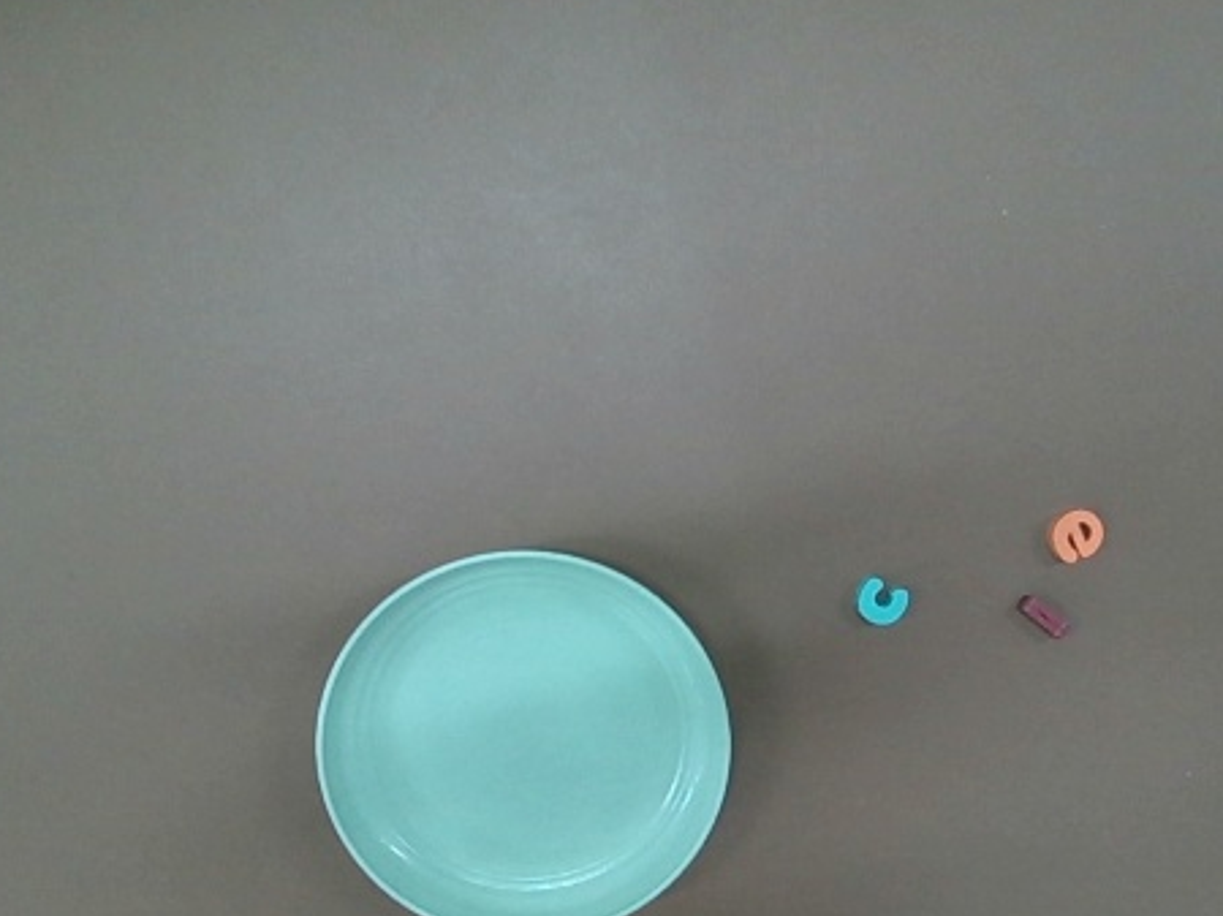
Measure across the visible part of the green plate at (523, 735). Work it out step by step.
Actual size ~ 19.6 cm
Opposite edges: (319, 746), (729, 746)
Size in the image = 729 - 319 = 410 px
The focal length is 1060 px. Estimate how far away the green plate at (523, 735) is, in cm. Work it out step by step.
Distance from the camera = focal length * actual size / size in the image = 1060 * 19.6 / 410 = 50.7 cm
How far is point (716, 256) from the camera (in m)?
0.489
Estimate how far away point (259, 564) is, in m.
0.506
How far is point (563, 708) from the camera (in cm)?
52.2
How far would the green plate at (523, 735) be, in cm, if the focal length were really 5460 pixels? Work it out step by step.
Distance from the camera = focal length * actual size / size in the image = 5460 * 19.6 / 410 = 261.0 cm
